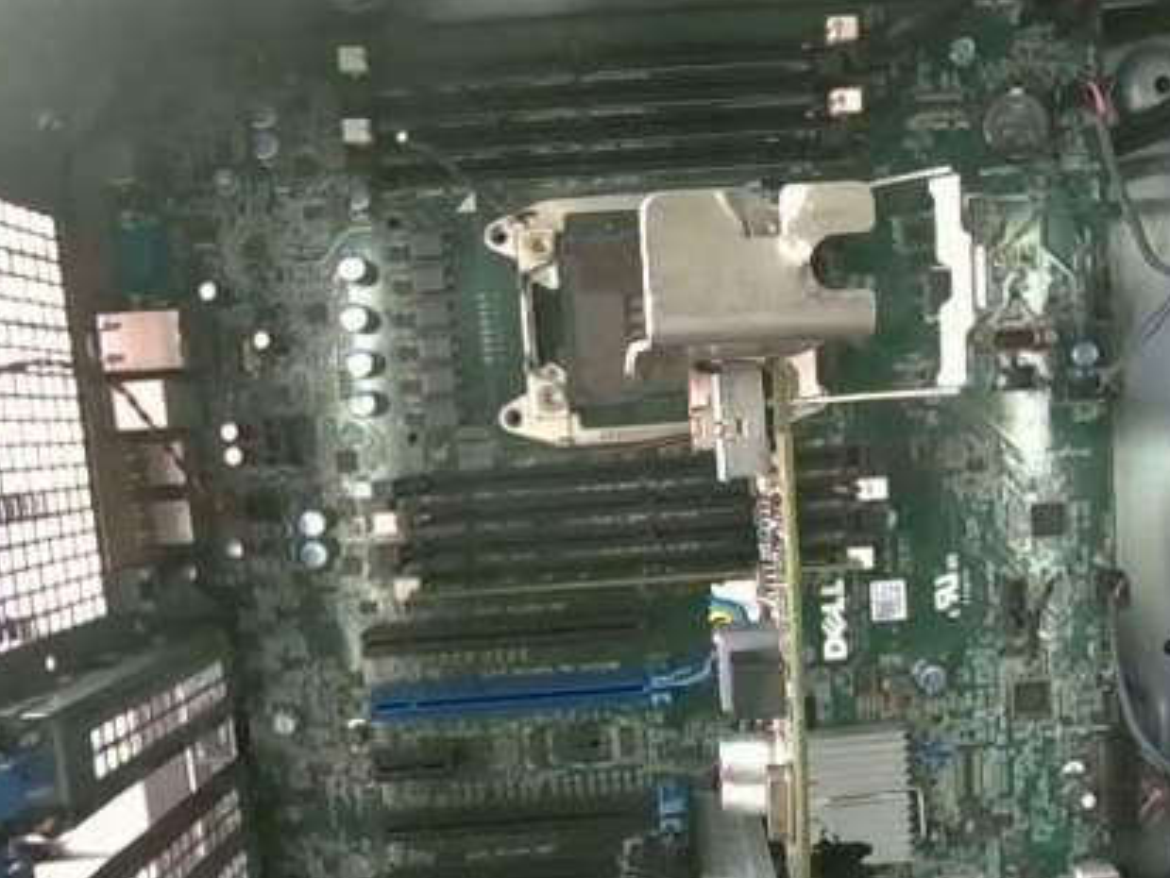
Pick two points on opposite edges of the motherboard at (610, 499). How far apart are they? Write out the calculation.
Real size ≈ 28.5 cm
Edge pixels: (214, 534), (1109, 457)
Apparent size = √((1109 − 214)² + (534 − 457)²) = 898 px
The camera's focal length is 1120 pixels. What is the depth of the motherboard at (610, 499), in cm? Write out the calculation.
Depth = focal length × real size / apparent size = 1120 × 28.5 / 898 = 35.5 cm
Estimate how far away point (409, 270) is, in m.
0.34
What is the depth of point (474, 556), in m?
0.35
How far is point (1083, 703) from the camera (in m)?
0.37
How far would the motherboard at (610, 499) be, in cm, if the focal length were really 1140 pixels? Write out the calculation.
Depth = focal length × real size / apparent size = 1140 × 28.5 / 898 = 36.2 cm
